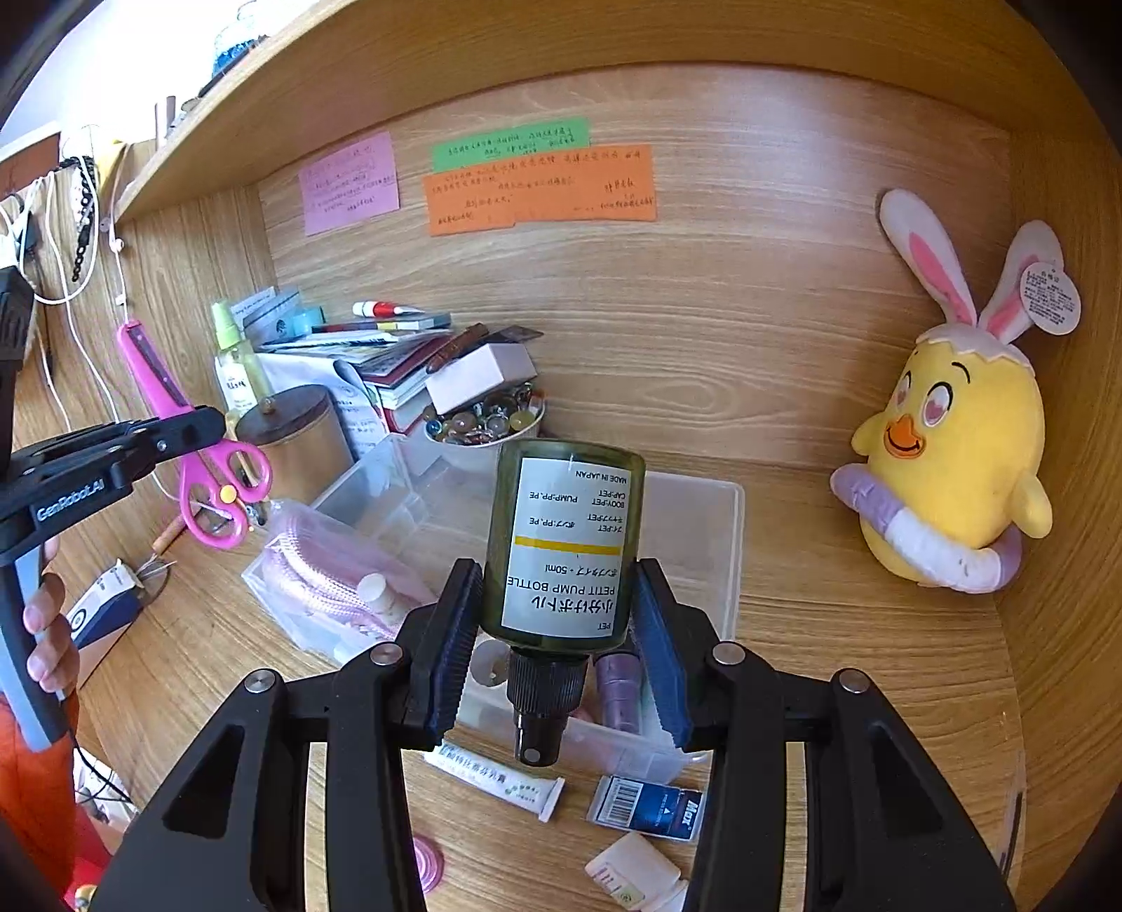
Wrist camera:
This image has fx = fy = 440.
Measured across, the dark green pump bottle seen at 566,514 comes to 4 cm.
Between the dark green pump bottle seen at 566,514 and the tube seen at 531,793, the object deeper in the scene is the tube.
